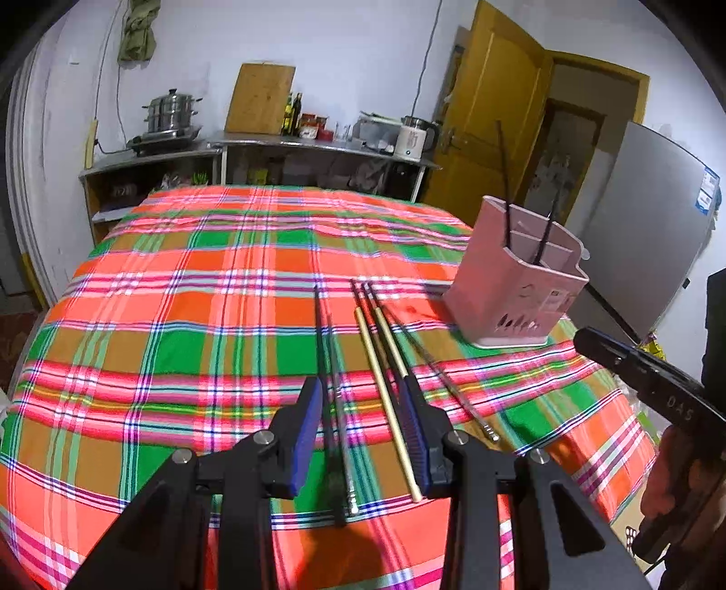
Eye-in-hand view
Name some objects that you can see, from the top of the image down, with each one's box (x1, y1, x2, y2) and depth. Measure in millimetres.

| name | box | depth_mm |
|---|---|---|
| wooden cutting board | [225, 64, 295, 134] | 1088 |
| white electric kettle | [394, 125, 427, 161] | 1193 |
| chopstick | [350, 280, 422, 503] | 185 |
| chopstick | [314, 285, 345, 526] | 157 |
| chopstick | [372, 289, 500, 444] | 249 |
| chopstick | [327, 315, 359, 516] | 143 |

